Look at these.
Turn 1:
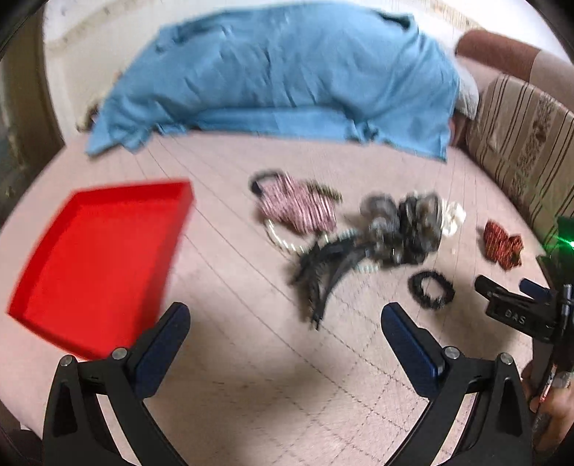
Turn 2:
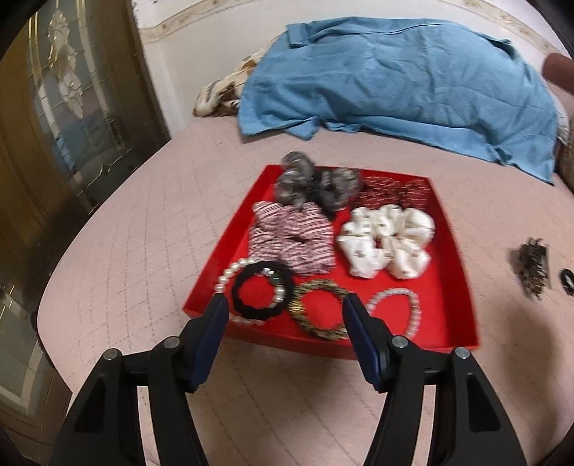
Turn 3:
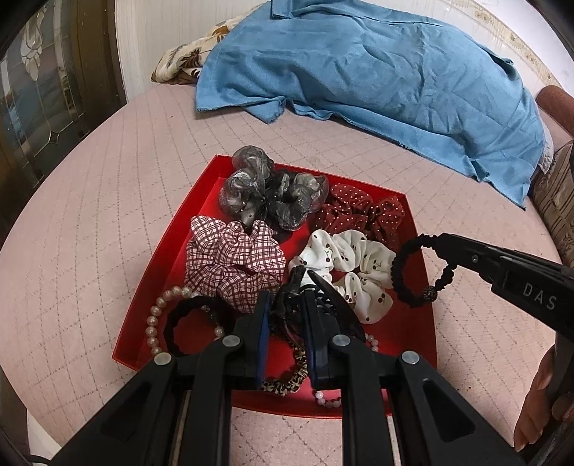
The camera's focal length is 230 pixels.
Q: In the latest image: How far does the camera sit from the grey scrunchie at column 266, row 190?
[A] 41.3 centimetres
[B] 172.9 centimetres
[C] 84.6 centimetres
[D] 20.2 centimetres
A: D
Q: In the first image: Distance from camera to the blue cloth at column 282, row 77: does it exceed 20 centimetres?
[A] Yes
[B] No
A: A
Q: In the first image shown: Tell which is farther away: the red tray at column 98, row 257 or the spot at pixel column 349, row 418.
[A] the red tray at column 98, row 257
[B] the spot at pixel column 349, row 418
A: A
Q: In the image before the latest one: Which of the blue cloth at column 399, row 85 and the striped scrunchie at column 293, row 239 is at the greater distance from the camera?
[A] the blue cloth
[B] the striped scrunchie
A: A
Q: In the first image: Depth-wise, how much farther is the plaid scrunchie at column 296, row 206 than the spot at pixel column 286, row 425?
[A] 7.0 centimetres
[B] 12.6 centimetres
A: B
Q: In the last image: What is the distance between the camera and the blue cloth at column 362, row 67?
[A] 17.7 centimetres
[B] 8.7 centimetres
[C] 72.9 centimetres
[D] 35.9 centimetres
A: D
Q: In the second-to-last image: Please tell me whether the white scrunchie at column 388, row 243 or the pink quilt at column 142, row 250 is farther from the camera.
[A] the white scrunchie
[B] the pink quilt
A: B
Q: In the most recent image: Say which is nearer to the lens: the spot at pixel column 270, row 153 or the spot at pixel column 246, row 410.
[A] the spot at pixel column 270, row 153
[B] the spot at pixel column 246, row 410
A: B
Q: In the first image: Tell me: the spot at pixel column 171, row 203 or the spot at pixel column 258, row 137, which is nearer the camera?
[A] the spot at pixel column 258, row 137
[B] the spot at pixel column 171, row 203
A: B
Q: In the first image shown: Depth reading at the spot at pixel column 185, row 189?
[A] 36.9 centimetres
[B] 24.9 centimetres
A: B
